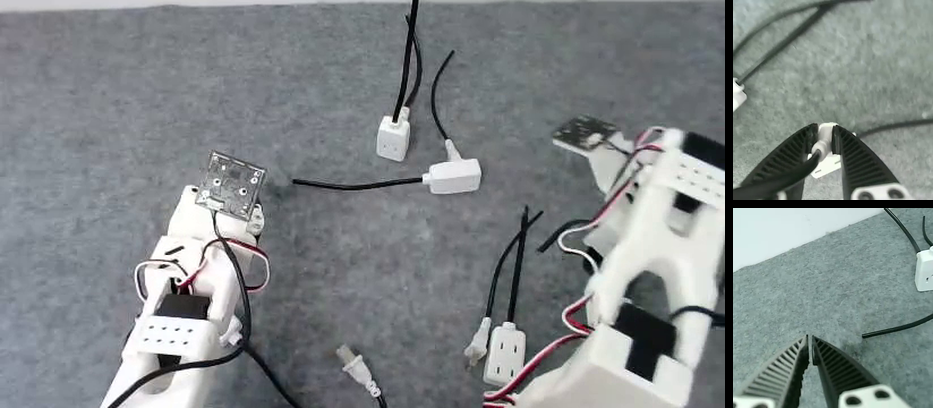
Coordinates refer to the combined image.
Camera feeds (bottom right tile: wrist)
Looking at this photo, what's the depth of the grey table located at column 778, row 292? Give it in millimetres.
About 309 millimetres.
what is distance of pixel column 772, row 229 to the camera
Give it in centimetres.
Looks like 34.9 centimetres.
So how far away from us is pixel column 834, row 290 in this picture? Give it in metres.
It's 0.280 metres away.
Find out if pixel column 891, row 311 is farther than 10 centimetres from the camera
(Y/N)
Y
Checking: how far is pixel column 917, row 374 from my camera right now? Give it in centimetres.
About 18.2 centimetres.
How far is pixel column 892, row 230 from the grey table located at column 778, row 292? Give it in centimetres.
I'd say 22.6 centimetres.
